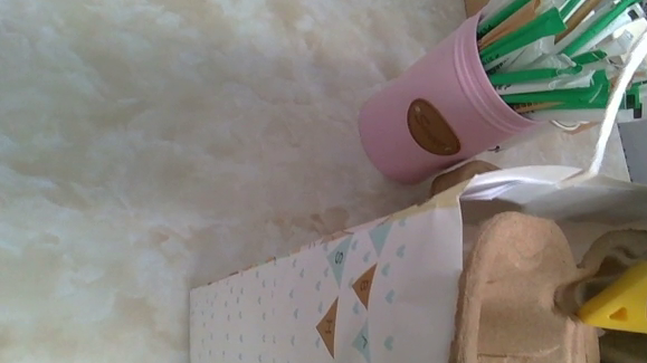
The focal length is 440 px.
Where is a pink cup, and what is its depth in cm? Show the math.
Pixel: (419, 135)
Opposite edges: (412, 66), (464, 159)
Size in the image = √((464 - 412)² + (159 - 66)²) = 107 px
Actual size ≈ 9.5 cm
Distance = focal length · actual size / size in the image = 440 · 9.5 / 107 = 39.1 cm
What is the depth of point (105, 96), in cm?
32.4
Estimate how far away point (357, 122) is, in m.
0.447
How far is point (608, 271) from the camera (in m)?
0.183
